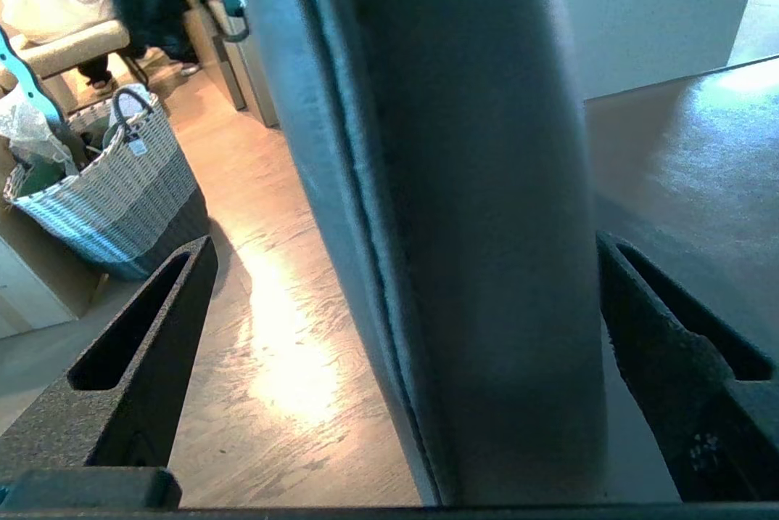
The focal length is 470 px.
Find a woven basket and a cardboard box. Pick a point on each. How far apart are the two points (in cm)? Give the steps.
Woven basket: at (124, 211), depth ≈ 108.5 cm
Cardboard box: at (14, 284), depth ≈ 107.1 cm
Gap in the image plane ≈ 30.3 cm
Depth gap = 108.5 − 107.1 = 1.4 cm
Straight-line distance = √(gap in the image plane² + depth gap²) = √(30.3² + 1.4²) = 30.3 cm
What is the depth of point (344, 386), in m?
0.91
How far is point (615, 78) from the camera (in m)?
0.79
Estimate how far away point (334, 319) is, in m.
1.05
